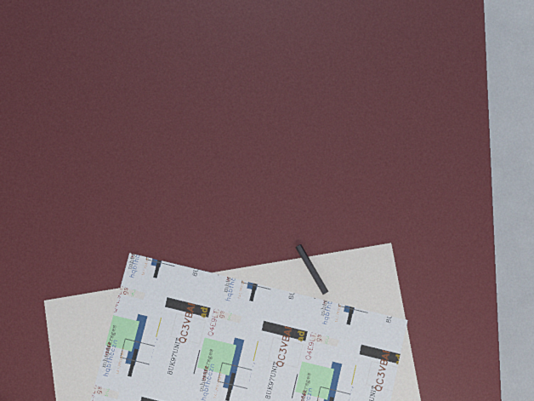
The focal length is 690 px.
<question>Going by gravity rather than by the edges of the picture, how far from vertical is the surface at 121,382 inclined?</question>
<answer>90 deg</answer>
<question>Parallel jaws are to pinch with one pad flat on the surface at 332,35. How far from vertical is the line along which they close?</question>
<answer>0 deg</answer>
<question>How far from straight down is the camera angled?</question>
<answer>8 deg</answer>
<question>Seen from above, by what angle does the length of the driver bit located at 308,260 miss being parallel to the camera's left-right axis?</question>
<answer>60 deg</answer>
